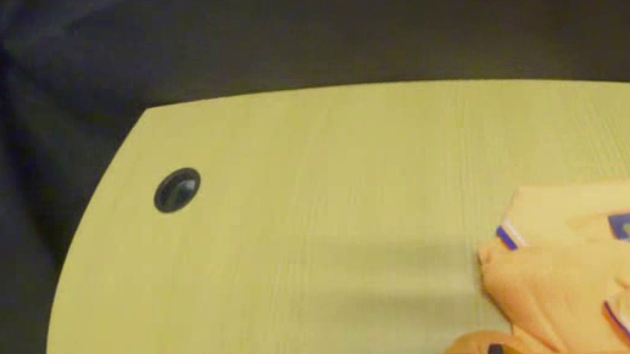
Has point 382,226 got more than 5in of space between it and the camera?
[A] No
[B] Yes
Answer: B
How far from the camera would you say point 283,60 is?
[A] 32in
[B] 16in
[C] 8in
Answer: B
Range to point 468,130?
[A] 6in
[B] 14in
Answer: B
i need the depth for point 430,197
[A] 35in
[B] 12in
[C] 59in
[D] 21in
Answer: B
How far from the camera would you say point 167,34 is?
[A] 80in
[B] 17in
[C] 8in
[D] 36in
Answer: B
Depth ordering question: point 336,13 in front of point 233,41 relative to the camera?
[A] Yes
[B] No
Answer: A
